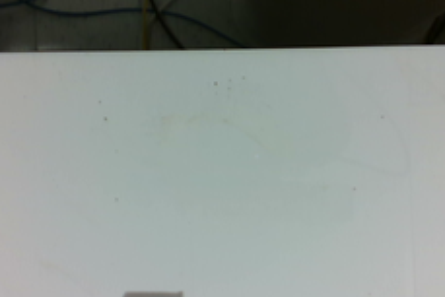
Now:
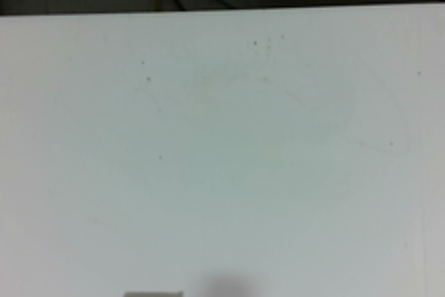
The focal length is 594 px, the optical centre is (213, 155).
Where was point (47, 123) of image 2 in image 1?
[3, 163]
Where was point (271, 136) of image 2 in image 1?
[235, 179]
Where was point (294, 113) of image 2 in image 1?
[259, 155]
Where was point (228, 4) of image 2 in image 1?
[217, 31]
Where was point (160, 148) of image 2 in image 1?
[120, 190]
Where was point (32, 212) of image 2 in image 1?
out of view
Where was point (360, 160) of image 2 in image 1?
[326, 204]
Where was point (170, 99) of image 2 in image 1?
[131, 140]
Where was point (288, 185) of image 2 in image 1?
[252, 230]
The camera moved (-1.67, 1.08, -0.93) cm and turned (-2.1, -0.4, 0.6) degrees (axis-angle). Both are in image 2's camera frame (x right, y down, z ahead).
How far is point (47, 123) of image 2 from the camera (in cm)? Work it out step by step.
Same point in image 1: (3, 163)
Lens distortion: small
Corrected for the turn = (3, 163) rotated by (2.1, 0.4, -0.6) degrees = (8, 143)
Parallax in x = 8 - 47 = -39 px
Pixels from centre = 8 - 213 = -205 px
Depth = (focal length * move right - pixels from centre * move ahead) / parallax = (594 * (-1.67) - (-205) * (-0.93)) / (-39) = (-991.98 - 190.65) / (-39) = -1182.63 / (-39) = 30.3 cm
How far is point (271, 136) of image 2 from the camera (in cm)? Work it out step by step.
Same point in image 1: (235, 179)
Lens distortion: small
Corrected for the turn = (235, 179) rotated by (2.1, 0.4, -0.6) degrees = (239, 157)
Parallax in x = 239 - 271 = -32 px
Pixels from centre = 239 - 213 = 26 px
Depth = (focal length * move right - pixels from centre * move ahead) / parallax = (594 * (-1.67) - 26 * (-0.93)) / (-32) = (-991.98 - (-24.18)) / (-32) = -967.8 / (-32) = 30.2 cm
